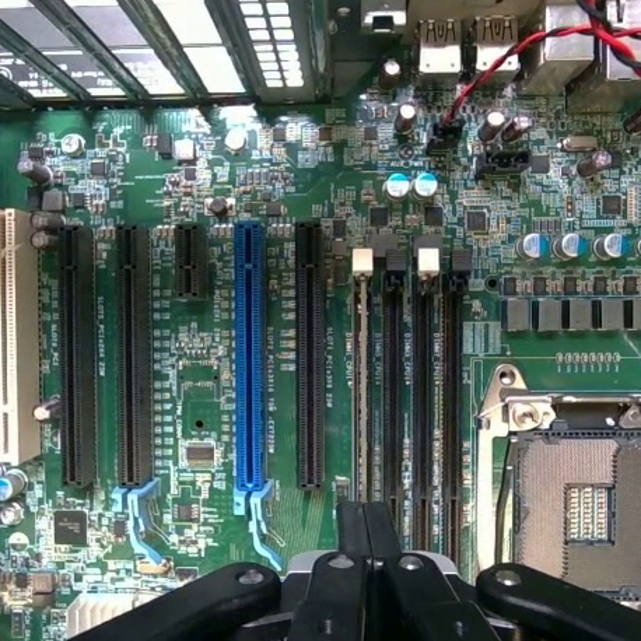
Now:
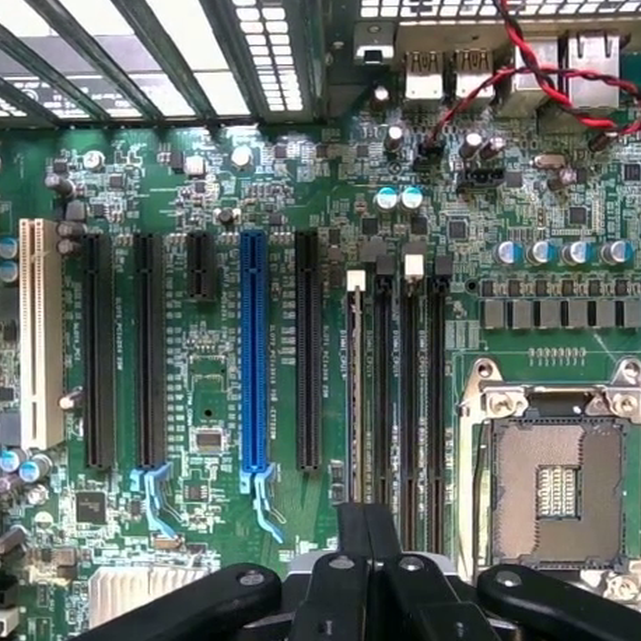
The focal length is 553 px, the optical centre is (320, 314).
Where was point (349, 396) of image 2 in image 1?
[355, 406]
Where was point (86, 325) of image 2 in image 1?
[63, 326]
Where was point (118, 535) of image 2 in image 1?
[100, 558]
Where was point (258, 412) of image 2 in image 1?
[254, 423]
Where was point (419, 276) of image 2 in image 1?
[434, 272]
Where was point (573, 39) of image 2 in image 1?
[611, 2]
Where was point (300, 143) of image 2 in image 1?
[301, 125]
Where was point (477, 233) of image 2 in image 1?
[499, 224]
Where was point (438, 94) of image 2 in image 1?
[456, 67]
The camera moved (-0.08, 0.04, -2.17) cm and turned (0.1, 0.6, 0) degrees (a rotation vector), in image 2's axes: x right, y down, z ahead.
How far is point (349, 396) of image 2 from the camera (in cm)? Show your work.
In image 1: (355, 406)
Lens distortion: small
Corrected for the turn = (355, 406) rotated by (-0.1, -0.6, 0) degrees = (349, 407)
Shift in y = 407 - 396 = 11 px
Pixels from centre = 407 - 314 = 93 px
Depth = (focal length * move down - pixels from centre * move ahead) / shift = (553 * 0.04 - 93 * (-2.17)) / 11 = (22.12 - (-201.81)) / 11 = 223.93 / 11 = 20.4 cm
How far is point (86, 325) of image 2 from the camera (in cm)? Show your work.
In image 1: (63, 326)
Lens distortion: small
Corrected for the turn = (63, 326) rotated by (-0.1, -0.6, 0) degrees = (56, 327)
Shift in x = 56 - 86 = -30 px
Pixels from centre = 56 - 320 = -264 px
Depth = (focal length * move right - pixels from centre * move ahead) / shift = (553 * (-0.08) - (-264) * (-2.17)) / (-30) = (-44.24 - 572.88) / (-30) = -617.12 / (-30) = 20.6 cm
